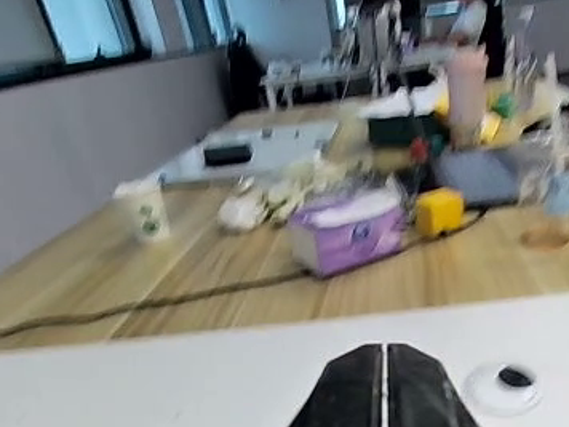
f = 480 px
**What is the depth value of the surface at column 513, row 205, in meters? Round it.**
0.67 meters

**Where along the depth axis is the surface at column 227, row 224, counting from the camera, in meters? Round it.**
0.79 meters

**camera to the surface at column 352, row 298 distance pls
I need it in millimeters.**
528 millimeters

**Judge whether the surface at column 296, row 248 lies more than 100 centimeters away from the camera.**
nope

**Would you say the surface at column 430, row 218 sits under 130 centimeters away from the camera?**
yep

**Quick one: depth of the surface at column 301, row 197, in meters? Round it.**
0.83 meters

